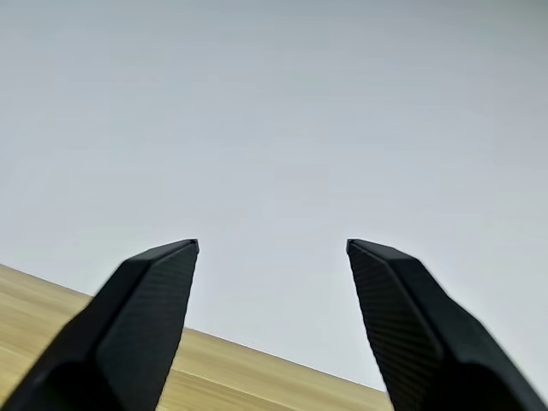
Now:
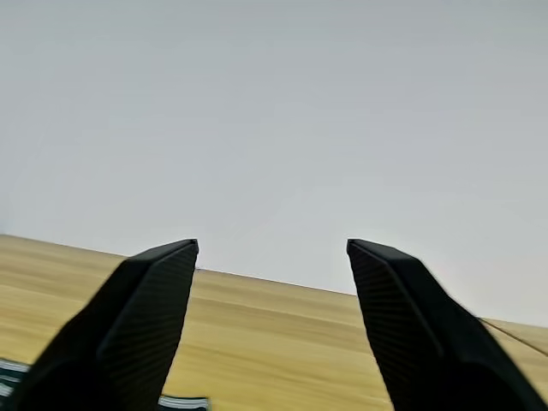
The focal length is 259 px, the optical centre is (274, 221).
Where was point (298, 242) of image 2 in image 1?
[272, 315]
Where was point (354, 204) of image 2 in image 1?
[337, 283]
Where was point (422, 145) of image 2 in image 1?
[409, 234]
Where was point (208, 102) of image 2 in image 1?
[206, 158]
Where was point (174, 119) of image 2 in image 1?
[168, 168]
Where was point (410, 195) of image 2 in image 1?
hidden
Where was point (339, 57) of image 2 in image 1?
[337, 141]
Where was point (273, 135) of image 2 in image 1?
[264, 200]
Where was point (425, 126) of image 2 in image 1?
[413, 217]
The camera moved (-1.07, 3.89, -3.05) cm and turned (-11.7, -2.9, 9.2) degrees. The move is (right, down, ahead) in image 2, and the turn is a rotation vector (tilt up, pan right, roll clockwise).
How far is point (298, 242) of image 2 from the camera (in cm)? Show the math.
In image 1: (272, 315)
Lens distortion: small
Without the rotation = (272, 315) rotated by (11.7, 2.9, -9.2) degrees = (295, 257)
Disparity in y = 257 - 242 = 15 px
Pixels from centre = 257 - 221 = 36 px
Depth = (focal length * move down - pixels from centre * move ahead) / disparity = (259 * 3.89 - 36 * (-3.05)) / 15 = (1007.51 - (-109.8)) / 15 = 1117.31 / 15 = 74.5 cm
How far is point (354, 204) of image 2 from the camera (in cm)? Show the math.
In image 1: (337, 283)
Lens distortion: small
Without the rotation = (337, 283) rotated by (11.7, 2.9, -9.2) degrees = (354, 218)
Disparity in y = 218 - 204 = 14 px
Pixels from centre = 218 - 221 = -3 px
Depth = (focal length * move down - pixels from centre * move ahead) / disparity = (259 * 3.89 - (-3) * (-3.05)) / 14 = (1007.51 - 9.15) / 14 = 998.36 / 14 = 71.3 cm
